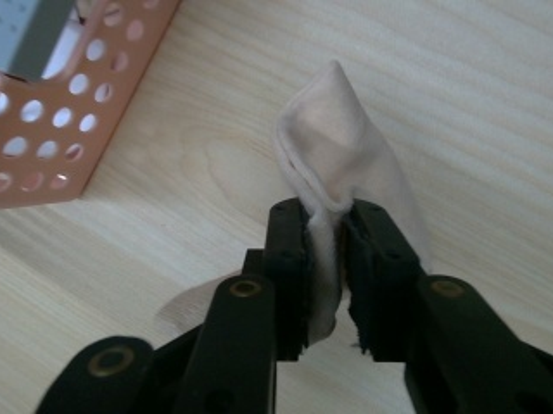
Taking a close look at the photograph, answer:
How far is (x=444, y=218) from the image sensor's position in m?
0.16

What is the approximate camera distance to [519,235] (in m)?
0.16

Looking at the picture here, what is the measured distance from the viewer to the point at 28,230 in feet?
0.67

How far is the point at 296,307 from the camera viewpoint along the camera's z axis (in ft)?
0.26

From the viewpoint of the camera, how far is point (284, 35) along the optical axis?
0.564 feet

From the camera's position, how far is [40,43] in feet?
0.36

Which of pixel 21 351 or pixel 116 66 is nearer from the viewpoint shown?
pixel 116 66

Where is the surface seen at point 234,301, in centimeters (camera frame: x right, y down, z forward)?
(-0.8, 1.7, 6.8)

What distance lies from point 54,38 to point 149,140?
0.252ft

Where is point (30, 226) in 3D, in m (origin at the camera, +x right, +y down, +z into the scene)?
(-0.131, 0.011, 0.205)

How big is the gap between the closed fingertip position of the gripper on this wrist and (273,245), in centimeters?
3.2

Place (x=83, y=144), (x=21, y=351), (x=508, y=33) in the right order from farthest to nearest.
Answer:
(x=21, y=351)
(x=83, y=144)
(x=508, y=33)

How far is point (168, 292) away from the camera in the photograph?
0.19m

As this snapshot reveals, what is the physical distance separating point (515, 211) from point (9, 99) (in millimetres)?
195

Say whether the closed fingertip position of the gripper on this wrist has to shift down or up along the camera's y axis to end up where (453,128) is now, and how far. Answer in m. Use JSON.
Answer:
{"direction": "up", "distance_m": 0.041}

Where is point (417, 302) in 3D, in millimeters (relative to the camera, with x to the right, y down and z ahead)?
(27, 18, 71)

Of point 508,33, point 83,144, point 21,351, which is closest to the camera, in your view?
point 508,33

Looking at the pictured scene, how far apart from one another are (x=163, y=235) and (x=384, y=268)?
0.457 feet

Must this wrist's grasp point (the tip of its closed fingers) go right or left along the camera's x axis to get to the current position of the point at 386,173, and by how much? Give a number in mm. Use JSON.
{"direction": "right", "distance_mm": 33}

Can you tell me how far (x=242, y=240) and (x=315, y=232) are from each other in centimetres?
9.2

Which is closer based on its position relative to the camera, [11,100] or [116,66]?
[11,100]

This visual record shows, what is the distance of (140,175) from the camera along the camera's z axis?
190mm

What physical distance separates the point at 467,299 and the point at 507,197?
11.3cm

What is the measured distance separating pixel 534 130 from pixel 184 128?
0.16 meters

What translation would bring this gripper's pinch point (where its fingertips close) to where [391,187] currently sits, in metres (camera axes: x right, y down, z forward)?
(0.035, -0.015, 0.044)

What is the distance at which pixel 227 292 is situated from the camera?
71 millimetres

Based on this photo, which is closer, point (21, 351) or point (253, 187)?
point (253, 187)
